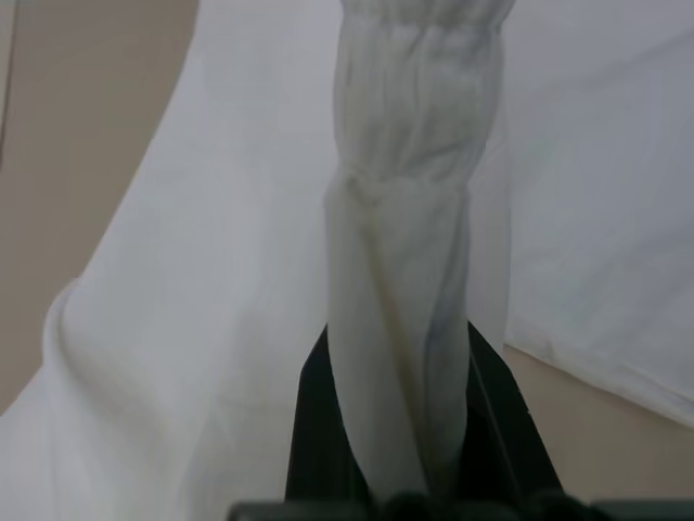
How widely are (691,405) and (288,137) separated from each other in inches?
6.91

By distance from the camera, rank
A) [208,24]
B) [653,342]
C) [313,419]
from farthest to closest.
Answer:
[208,24] → [653,342] → [313,419]

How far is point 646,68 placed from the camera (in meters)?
0.17

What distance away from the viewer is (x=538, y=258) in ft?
0.51

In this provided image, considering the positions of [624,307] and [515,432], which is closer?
[515,432]

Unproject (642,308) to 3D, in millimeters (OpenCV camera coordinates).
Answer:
(103, 17, 147)

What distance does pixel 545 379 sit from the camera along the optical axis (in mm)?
148

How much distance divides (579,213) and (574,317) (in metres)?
0.04

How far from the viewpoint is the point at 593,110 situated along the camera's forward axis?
167 mm

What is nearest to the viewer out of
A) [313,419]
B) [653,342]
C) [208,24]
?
[313,419]

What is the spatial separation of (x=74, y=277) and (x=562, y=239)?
0.20 meters

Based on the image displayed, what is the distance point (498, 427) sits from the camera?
0.200 feet

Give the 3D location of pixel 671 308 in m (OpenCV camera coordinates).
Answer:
(0.112, 0.017, 0.146)

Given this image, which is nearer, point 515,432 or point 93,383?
point 515,432

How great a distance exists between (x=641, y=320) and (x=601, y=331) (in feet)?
0.05

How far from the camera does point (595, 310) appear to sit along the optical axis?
149 mm

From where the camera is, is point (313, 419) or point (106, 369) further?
point (106, 369)

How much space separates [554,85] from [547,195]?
1.89 inches

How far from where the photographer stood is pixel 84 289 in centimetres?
18.5

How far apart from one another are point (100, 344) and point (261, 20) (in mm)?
164

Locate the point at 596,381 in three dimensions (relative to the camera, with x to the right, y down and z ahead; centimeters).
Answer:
(8.6, 4.1, 14.4)

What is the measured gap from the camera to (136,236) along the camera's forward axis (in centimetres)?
18.7

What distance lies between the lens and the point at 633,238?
153 mm
